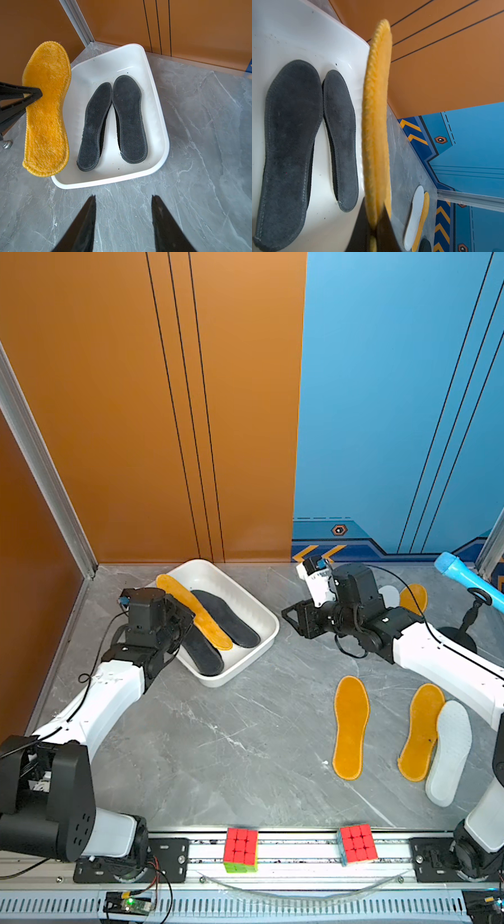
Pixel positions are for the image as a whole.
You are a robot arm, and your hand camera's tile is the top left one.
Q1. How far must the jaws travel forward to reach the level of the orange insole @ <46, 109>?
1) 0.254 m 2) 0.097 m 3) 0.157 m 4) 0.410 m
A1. 3)

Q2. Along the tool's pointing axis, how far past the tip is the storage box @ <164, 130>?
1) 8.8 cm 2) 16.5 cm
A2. 2)

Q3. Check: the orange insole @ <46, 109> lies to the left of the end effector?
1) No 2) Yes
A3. 2)

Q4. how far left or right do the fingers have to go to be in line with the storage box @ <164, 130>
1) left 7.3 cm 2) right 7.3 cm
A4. 2)

